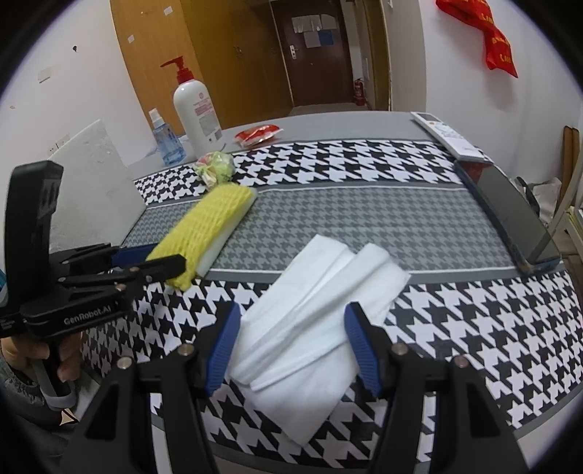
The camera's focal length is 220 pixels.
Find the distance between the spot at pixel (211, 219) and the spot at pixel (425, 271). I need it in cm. 17.9 cm.
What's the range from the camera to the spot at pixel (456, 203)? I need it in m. 0.176 m.
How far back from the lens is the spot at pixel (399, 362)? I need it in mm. 65 mm.
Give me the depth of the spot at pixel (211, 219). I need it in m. 0.188 m.
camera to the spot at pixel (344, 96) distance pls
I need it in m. 2.996 m.
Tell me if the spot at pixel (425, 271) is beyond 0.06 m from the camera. Yes.
